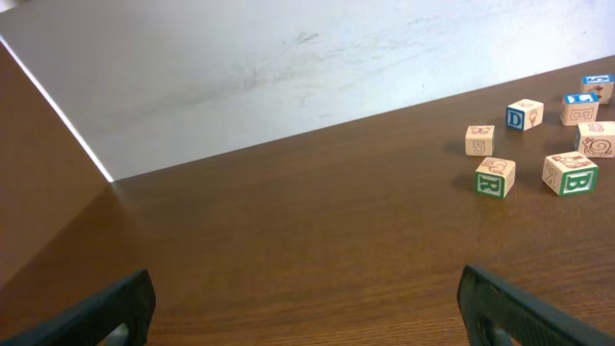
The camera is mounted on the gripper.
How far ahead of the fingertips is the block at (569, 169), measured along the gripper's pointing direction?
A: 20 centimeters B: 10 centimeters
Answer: A: 20 centimeters
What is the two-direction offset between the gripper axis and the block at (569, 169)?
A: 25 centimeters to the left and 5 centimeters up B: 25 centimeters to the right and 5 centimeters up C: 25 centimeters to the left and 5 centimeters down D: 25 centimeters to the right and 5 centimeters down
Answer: D: 25 centimeters to the right and 5 centimeters down
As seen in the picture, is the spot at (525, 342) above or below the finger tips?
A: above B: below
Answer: B: below
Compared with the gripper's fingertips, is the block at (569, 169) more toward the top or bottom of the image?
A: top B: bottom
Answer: A: top
